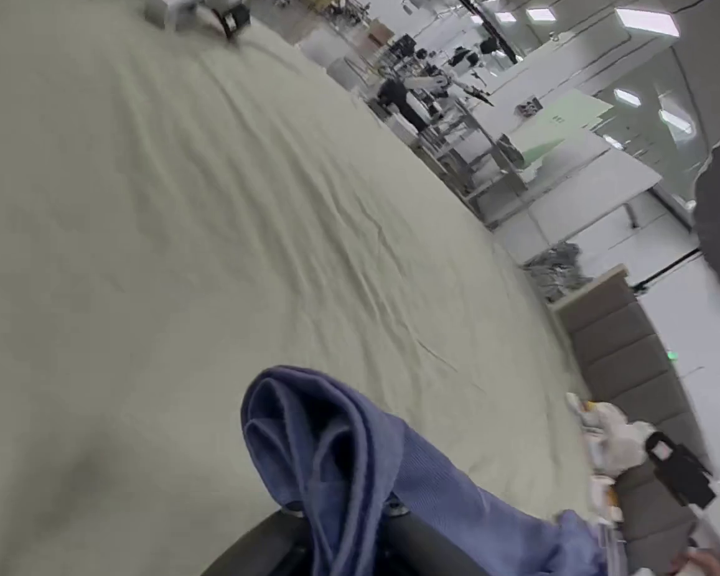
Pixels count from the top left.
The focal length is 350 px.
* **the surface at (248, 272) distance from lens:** 239 millimetres
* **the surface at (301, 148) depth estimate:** 417 millimetres
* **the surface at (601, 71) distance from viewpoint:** 4414 millimetres
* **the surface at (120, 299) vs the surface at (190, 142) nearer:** the surface at (120, 299)
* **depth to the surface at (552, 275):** 4396 millimetres
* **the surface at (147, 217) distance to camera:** 198 millimetres
